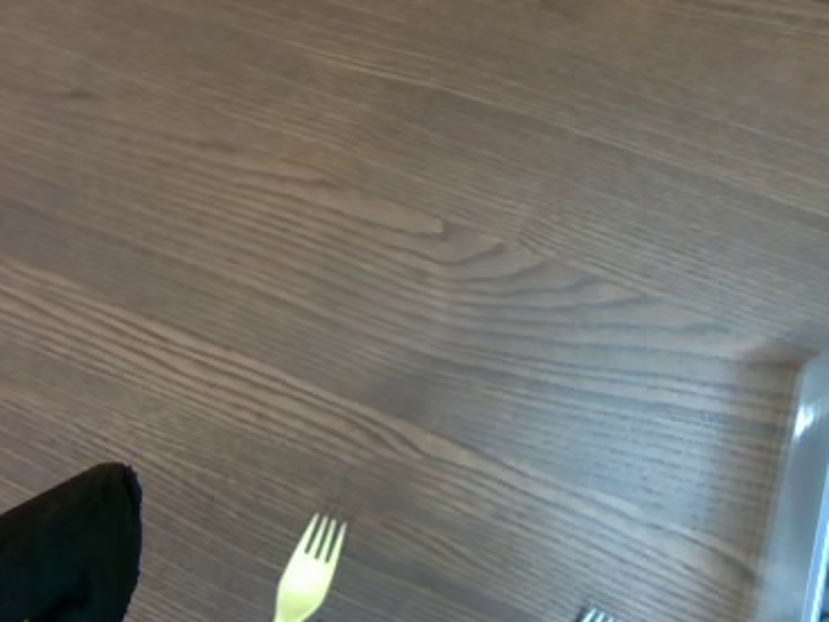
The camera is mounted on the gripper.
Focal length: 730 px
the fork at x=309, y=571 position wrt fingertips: left 0.11 m, down 0.26 m and forward 0.21 m
